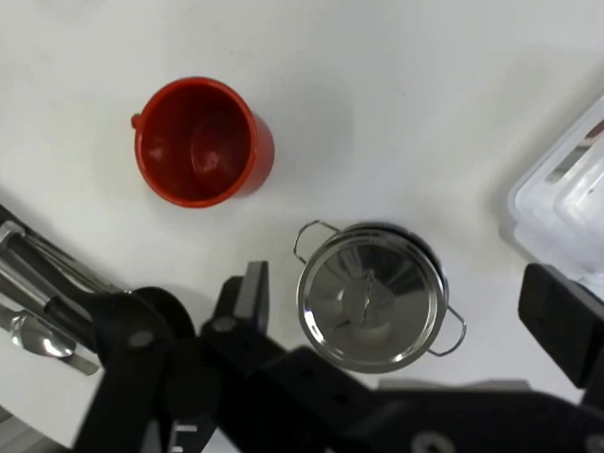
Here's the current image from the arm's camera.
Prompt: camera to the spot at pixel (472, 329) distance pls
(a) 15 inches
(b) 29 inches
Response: (a) 15 inches

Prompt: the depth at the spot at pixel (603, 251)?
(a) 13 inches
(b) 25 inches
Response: (a) 13 inches

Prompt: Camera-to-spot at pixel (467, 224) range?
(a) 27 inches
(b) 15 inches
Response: (b) 15 inches

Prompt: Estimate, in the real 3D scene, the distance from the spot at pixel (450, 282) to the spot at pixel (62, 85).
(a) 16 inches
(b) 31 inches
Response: (a) 16 inches

